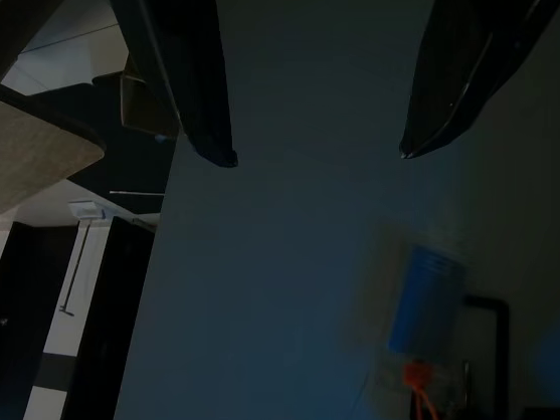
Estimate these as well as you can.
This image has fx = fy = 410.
what is distance of the spot at pixel x=416, y=100 to the camera
Tell me briefly. Answer: Its depth is about 10.1cm.
Estimate the camera's range to the spot at pixel x=140, y=311. Tell me briefly. Answer: Somewhere near 39.8cm.
Estimate the distance that separates the spot at pixel x=415, y=99 and the spot at pixel x=470, y=75. Tell me briefly. Answer: That's roughly 2.8cm.
How far away does the spot at pixel x=415, y=99 sit from the point where this was shot? Tell me briefly. Answer: 10.2cm.
